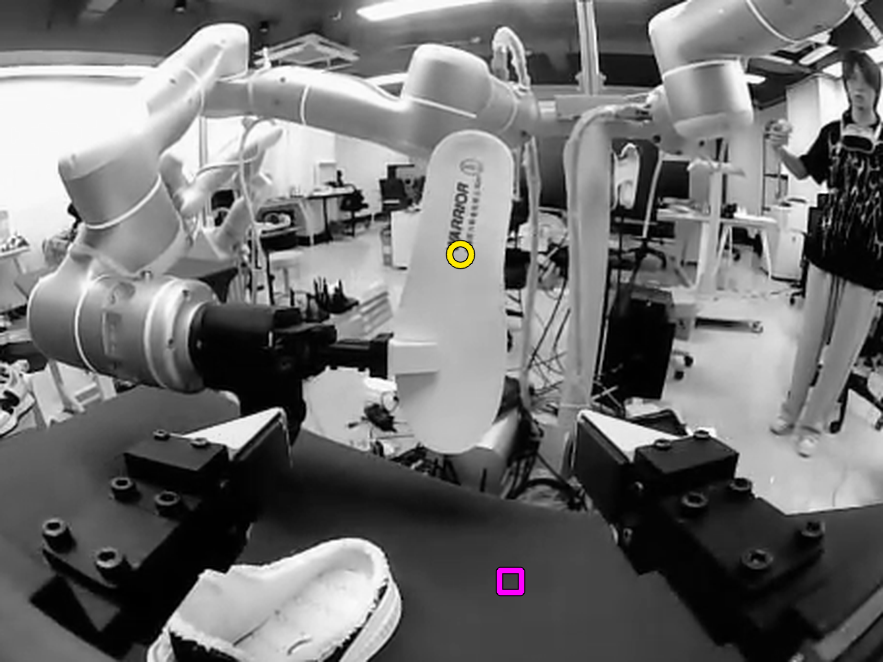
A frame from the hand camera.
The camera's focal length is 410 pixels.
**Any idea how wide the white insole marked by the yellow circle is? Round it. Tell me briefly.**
The white insole marked by the yellow circle: about 7 centimeters.

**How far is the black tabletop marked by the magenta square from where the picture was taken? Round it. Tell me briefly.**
25 centimeters, roughly.

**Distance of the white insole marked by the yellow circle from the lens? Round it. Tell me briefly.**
It's about 30 centimeters away.

